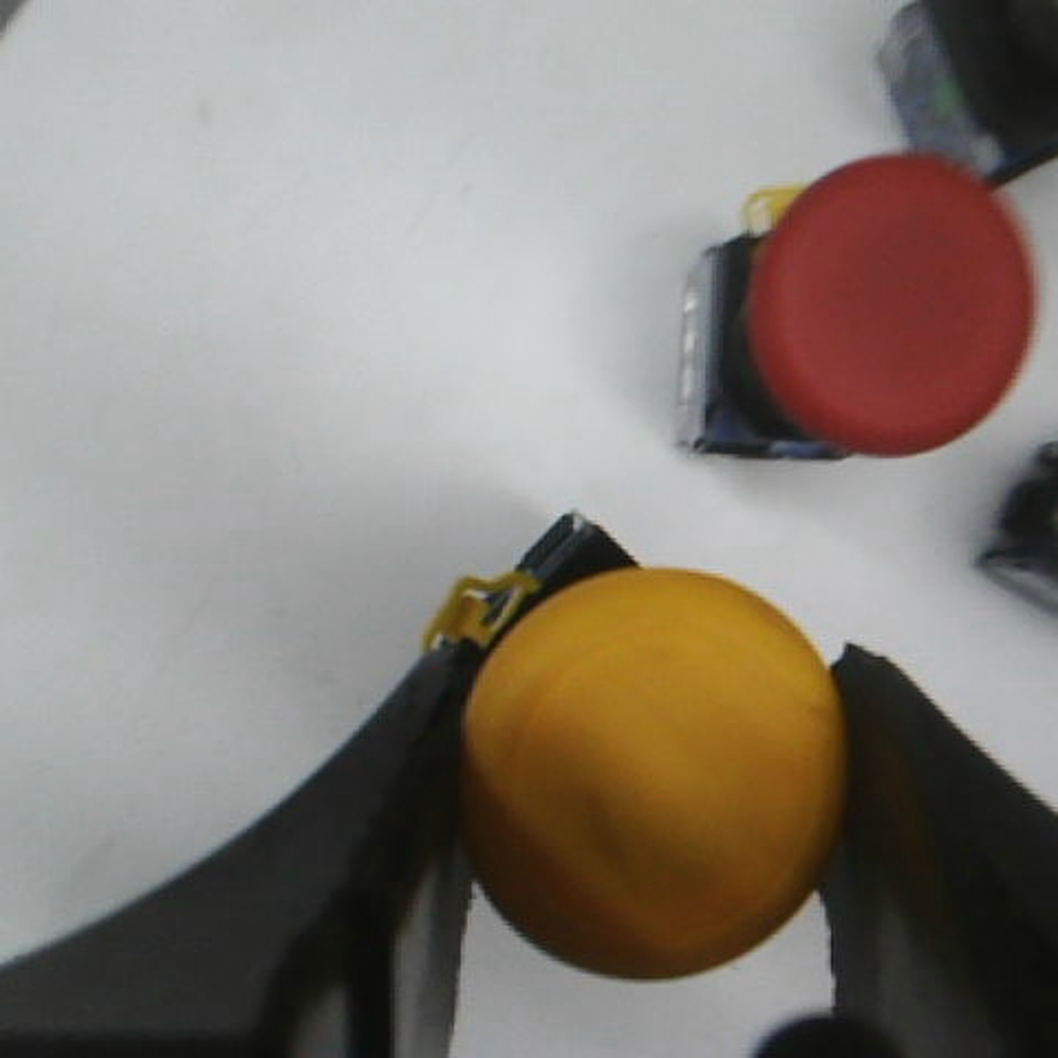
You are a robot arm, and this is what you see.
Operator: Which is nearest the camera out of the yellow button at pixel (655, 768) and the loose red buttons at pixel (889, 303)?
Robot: The yellow button.
